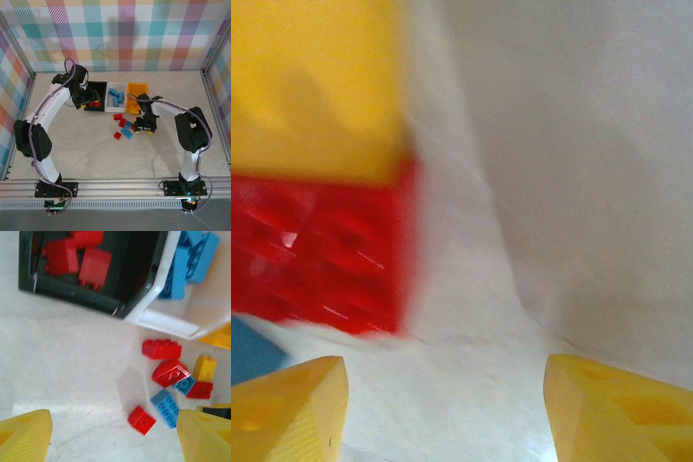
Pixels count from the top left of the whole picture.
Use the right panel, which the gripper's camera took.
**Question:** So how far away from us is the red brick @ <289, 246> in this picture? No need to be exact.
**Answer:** approximately 7 cm

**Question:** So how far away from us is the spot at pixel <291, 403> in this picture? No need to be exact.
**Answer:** approximately 7 cm

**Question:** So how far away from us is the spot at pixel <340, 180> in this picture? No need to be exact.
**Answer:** approximately 6 cm

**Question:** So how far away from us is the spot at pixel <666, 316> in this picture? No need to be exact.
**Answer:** approximately 9 cm

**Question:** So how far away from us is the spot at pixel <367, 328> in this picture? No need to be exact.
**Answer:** approximately 8 cm

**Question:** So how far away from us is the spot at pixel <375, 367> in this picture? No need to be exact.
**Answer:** approximately 11 cm

